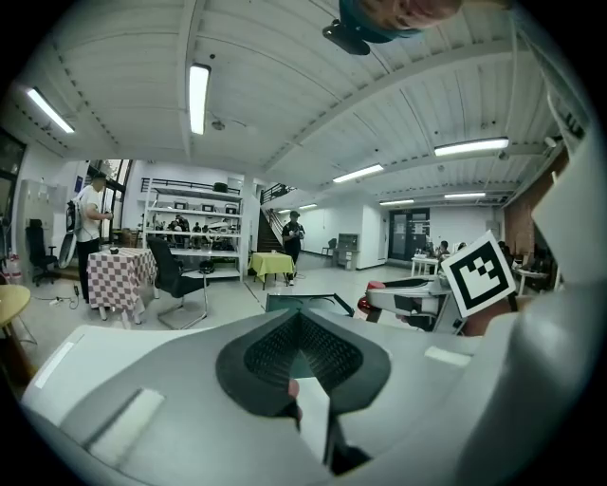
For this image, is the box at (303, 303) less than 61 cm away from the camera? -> Yep
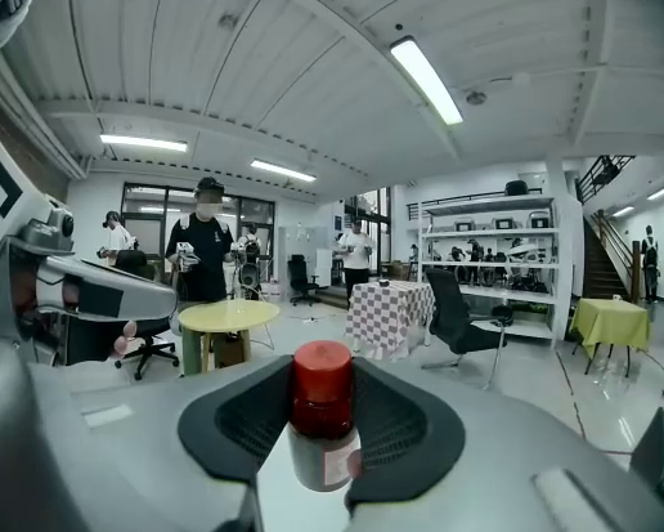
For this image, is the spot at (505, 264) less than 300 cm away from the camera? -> Yep
